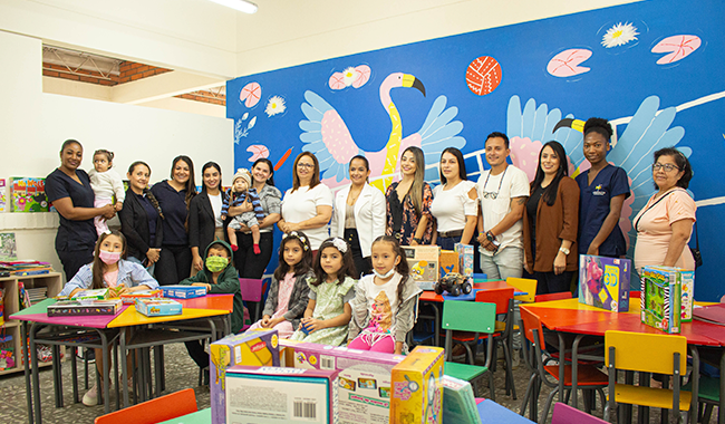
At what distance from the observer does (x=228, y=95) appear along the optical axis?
7277mm

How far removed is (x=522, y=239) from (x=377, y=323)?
75.1 inches

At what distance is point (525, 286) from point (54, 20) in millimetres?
5519

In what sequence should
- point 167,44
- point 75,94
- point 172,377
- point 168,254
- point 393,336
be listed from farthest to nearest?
point 75,94 > point 167,44 > point 168,254 > point 172,377 > point 393,336

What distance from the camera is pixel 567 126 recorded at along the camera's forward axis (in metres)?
4.70

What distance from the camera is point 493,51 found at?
5.11 m

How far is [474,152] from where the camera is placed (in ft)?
17.1

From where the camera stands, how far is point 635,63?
14.4ft

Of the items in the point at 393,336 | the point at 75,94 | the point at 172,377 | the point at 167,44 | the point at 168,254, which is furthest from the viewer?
the point at 75,94

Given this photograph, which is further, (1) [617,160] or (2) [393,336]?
(1) [617,160]

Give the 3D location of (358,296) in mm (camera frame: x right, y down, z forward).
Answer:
(-26, 568, 3387)

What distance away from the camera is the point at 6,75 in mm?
4965

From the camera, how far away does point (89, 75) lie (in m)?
9.70

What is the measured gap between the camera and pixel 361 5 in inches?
239

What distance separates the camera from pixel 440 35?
548 centimetres

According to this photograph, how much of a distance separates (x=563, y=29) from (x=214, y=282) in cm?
389

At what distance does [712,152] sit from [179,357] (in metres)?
4.97

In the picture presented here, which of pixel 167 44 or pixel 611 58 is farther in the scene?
pixel 167 44

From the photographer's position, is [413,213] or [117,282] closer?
[117,282]

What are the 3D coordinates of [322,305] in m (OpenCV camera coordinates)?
(-0.28, 0.66, 3.57)

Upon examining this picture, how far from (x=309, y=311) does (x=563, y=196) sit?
231cm

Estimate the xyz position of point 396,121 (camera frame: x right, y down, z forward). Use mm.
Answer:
(391, -1044, 5766)

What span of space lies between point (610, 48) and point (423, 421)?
14.6 ft
